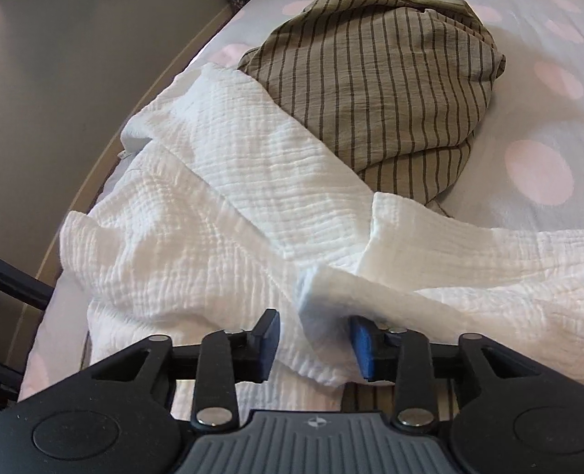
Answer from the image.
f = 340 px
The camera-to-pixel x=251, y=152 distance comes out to 232 millimeters.
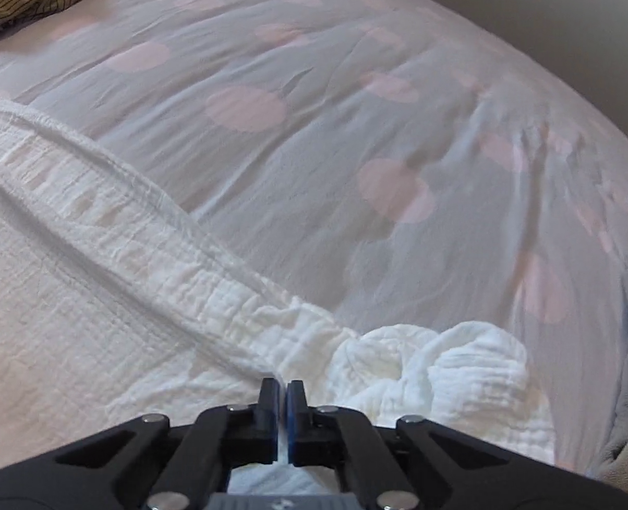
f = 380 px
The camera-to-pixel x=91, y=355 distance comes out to 168 millimeters.
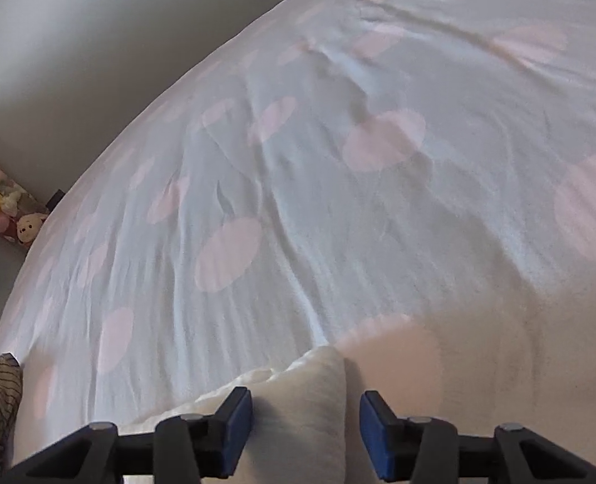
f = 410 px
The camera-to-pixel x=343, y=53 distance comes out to 449 millimeters.
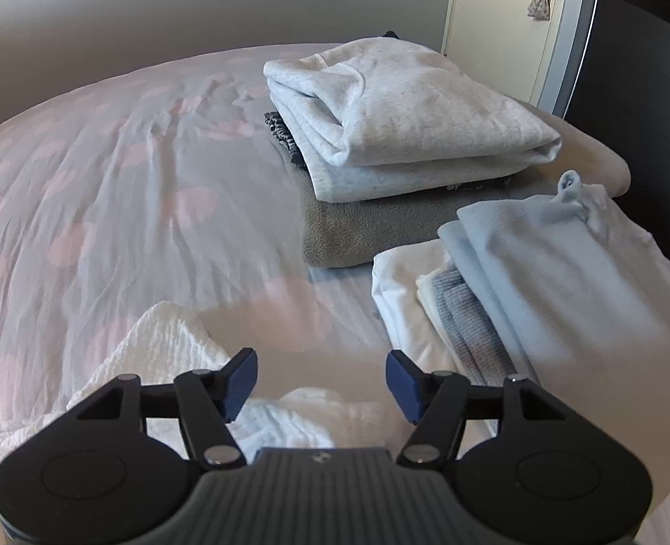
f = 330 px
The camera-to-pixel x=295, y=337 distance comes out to 256 millimeters.
